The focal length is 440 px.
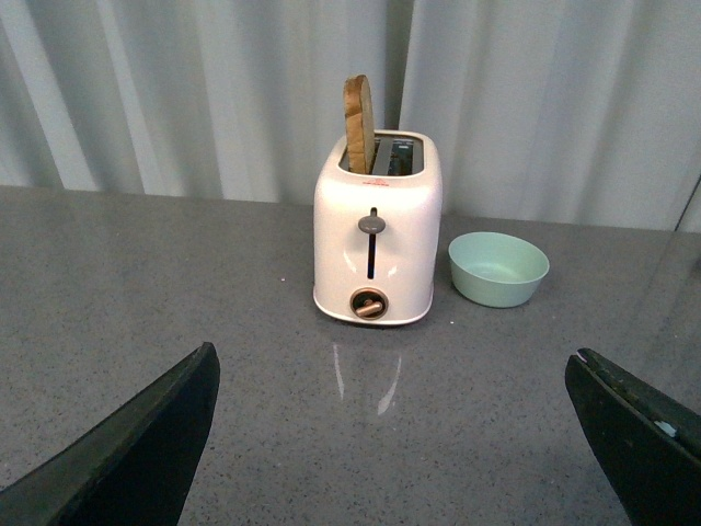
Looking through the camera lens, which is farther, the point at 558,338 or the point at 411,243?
the point at 558,338

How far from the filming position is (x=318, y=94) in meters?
0.660

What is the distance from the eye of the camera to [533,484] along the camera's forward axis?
0.327 meters

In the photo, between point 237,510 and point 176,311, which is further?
point 176,311

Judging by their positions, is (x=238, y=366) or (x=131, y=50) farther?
(x=131, y=50)

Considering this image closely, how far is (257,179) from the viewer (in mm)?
755

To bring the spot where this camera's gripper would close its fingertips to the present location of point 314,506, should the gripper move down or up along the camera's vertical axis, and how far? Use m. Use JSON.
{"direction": "down", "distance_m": 0.149}

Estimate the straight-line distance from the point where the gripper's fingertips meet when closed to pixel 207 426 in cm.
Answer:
4.2

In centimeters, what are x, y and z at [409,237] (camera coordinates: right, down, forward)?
(5.5, -3.0, 40.8)

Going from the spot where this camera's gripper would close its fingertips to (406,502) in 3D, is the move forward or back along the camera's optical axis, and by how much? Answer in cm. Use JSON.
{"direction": "forward", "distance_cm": 21.3}

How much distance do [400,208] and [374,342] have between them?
150 mm

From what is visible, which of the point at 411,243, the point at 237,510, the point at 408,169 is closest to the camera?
the point at 237,510

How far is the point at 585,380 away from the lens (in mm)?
93

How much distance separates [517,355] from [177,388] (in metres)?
0.426

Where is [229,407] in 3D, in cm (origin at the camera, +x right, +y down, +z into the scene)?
(-10.7, 12.2, 38.6)

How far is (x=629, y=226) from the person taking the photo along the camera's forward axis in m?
0.718

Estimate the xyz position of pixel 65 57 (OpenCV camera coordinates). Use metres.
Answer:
(-0.446, -0.332, 0.679)

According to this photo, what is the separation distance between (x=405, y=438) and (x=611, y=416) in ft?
0.978

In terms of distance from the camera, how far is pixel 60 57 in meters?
0.678

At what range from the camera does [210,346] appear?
0.327ft

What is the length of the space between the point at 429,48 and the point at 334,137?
186 mm

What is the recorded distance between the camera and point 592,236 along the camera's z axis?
692mm

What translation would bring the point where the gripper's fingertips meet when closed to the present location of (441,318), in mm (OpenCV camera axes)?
(96, 35, 399)

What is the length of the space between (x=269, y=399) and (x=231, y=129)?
1.565 ft

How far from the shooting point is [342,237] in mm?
416

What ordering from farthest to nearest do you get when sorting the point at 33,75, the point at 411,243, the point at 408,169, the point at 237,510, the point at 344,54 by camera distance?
1. the point at 33,75
2. the point at 344,54
3. the point at 408,169
4. the point at 411,243
5. the point at 237,510

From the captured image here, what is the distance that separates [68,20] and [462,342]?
727 millimetres
